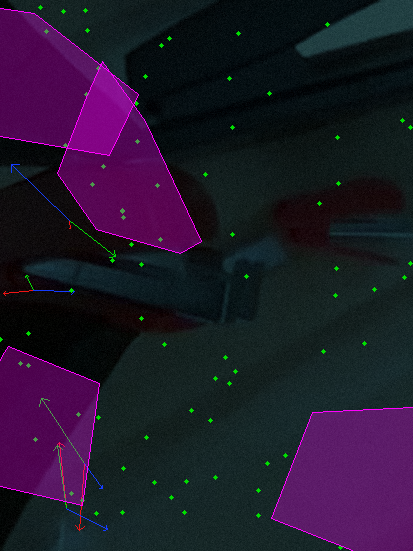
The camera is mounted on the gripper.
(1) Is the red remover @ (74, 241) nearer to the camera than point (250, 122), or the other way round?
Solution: red remover @ (74, 241)
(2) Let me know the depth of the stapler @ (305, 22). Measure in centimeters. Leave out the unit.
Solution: 21.4
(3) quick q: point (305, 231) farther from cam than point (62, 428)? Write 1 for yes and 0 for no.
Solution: 1
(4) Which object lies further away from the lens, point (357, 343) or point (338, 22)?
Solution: point (357, 343)
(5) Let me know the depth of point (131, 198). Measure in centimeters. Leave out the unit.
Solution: 9.2
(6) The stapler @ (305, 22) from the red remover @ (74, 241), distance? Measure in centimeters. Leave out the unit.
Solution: 14.4
